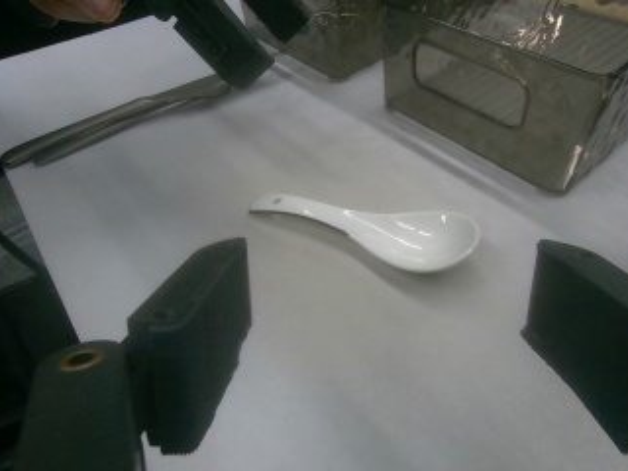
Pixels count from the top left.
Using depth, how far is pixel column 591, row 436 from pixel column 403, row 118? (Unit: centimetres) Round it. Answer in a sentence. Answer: The Euclidean distance from pixel column 591, row 436 to pixel column 403, row 118 measures 23 centimetres.
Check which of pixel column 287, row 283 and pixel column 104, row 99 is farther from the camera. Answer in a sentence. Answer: Ranking pixel column 287, row 283 and pixel column 104, row 99 by depth, the farther comes out as pixel column 104, row 99.
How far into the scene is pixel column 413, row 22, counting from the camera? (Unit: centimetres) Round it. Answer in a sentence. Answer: Looking through the camera, pixel column 413, row 22 is about 25 centimetres away.
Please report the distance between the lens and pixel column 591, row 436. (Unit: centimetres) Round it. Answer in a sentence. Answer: The camera's distance to pixel column 591, row 436 comes out to 15 centimetres.
